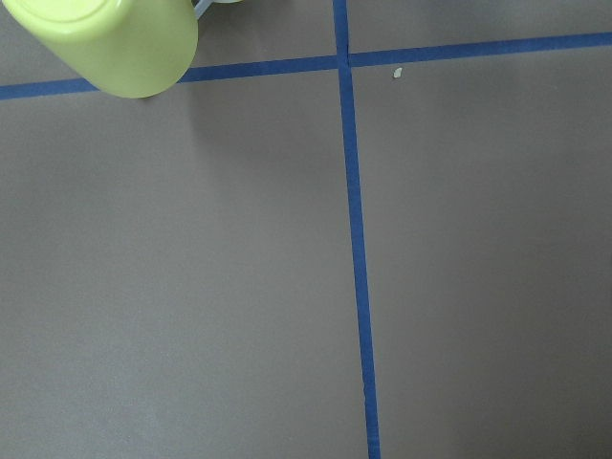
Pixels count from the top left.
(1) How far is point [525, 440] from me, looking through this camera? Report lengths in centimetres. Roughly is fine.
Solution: Its depth is about 37 cm.
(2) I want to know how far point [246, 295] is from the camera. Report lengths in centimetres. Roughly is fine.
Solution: Roughly 35 cm.
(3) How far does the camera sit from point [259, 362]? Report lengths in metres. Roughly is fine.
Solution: 0.36 m or so.
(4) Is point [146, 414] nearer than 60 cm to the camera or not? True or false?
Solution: True
